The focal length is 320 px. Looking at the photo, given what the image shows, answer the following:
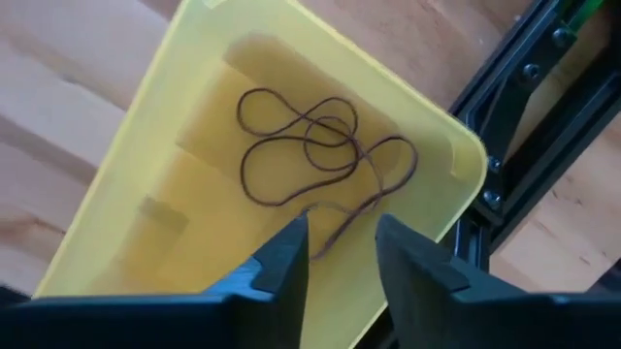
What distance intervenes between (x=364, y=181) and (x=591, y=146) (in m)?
0.154

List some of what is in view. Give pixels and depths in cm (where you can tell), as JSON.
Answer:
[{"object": "yellow basket", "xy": [127, 194], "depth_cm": 17.6}, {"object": "dark brown rubber band", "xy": [310, 145]}, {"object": "black frame rail", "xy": [511, 105], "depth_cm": 15.6}]

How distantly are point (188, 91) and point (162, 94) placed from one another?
0.045 ft

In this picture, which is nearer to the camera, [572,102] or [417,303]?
[417,303]

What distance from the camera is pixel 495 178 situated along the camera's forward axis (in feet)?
0.461

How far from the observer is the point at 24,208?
0.173 meters

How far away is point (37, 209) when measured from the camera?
0.571 ft

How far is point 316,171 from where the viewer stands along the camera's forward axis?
18.4cm

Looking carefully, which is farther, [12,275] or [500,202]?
[12,275]

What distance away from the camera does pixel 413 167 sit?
0.183m

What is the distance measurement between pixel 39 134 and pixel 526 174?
268 mm

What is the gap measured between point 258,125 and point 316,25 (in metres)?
0.080

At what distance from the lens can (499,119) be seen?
0.501 feet

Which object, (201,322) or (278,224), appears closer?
(201,322)

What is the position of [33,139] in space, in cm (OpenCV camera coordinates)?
(-14.8, -1.9, 16.3)

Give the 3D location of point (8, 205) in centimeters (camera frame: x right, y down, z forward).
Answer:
(-17.0, 1.7, 17.2)

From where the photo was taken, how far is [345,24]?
0.538 ft

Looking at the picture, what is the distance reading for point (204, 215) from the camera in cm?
18.6
